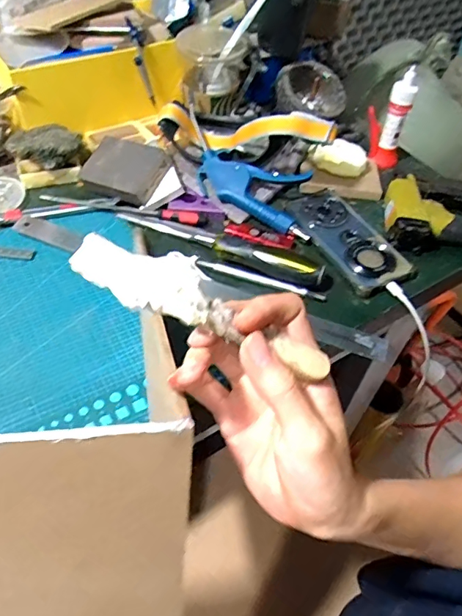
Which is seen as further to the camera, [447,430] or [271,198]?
[447,430]

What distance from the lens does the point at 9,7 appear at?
609 millimetres

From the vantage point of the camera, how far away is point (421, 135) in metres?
1.180

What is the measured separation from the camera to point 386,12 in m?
1.068

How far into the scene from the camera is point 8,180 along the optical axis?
592 millimetres

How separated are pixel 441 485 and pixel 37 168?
0.564 metres

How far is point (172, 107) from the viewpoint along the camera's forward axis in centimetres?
60.0

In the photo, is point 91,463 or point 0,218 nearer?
point 91,463

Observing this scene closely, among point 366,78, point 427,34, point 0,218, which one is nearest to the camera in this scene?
point 0,218

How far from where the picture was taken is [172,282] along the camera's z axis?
23.1 cm

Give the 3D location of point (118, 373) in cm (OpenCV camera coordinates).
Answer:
(-10.3, 6.0, 43.0)

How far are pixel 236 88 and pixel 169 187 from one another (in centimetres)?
21.3

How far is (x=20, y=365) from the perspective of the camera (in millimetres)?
431

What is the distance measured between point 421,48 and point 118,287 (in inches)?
40.89

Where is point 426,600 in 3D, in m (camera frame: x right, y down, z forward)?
(0.134, 0.200, 0.321)

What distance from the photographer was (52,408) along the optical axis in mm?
406

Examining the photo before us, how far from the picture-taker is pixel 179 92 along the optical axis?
0.678 meters

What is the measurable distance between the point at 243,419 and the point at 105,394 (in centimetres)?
19.0

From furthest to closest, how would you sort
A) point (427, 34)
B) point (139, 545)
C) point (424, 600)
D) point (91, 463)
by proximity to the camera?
point (427, 34)
point (424, 600)
point (139, 545)
point (91, 463)

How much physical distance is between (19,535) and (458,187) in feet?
1.988

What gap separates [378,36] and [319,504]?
1162mm

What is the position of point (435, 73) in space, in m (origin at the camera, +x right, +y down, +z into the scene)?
(0.434, -0.498, 0.996)

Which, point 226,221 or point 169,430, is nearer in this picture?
point 169,430
